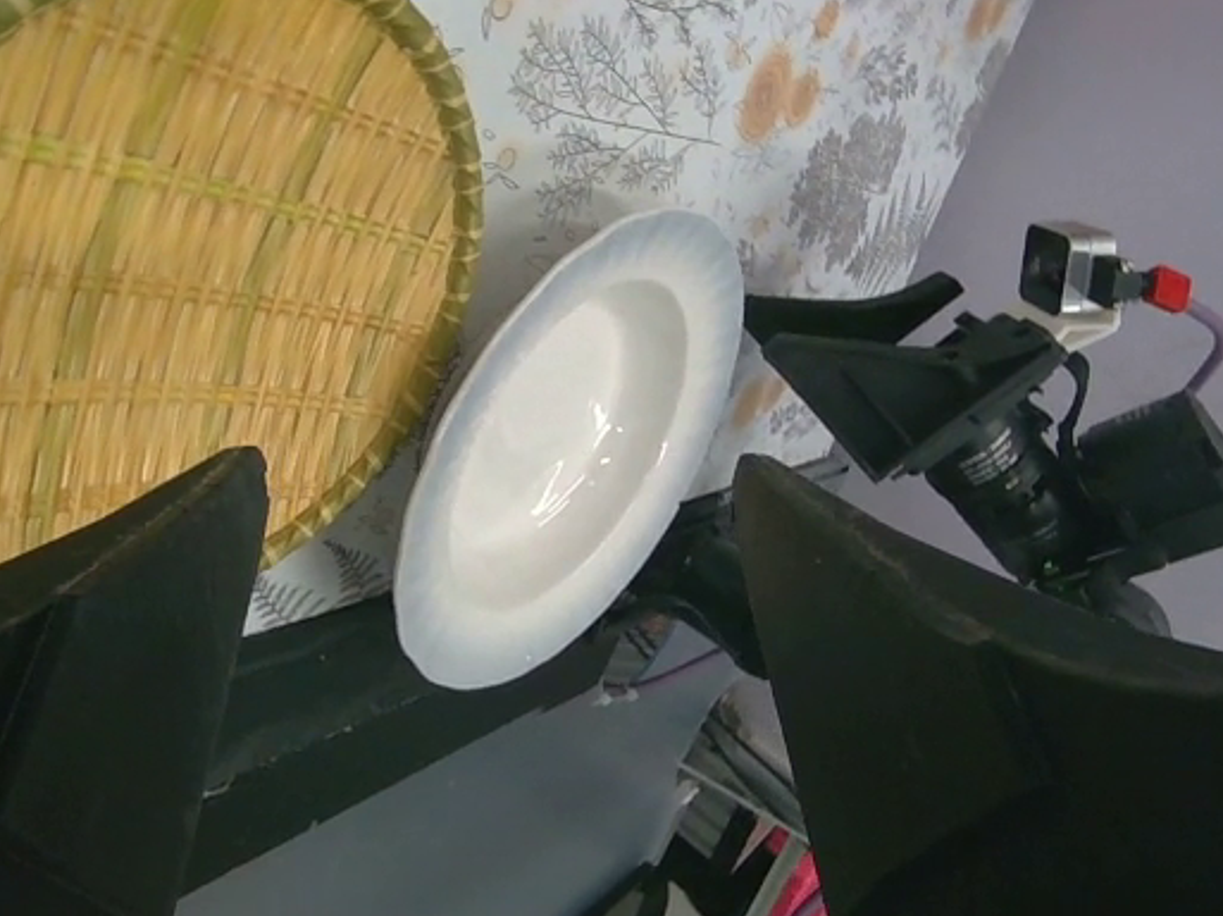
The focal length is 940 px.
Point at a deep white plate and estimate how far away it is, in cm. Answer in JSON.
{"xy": [568, 444], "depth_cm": 42.0}
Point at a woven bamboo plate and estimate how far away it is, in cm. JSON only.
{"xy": [146, 218], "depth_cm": 21.7}
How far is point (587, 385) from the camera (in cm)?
40.7
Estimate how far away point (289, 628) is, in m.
0.339
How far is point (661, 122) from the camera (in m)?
0.381
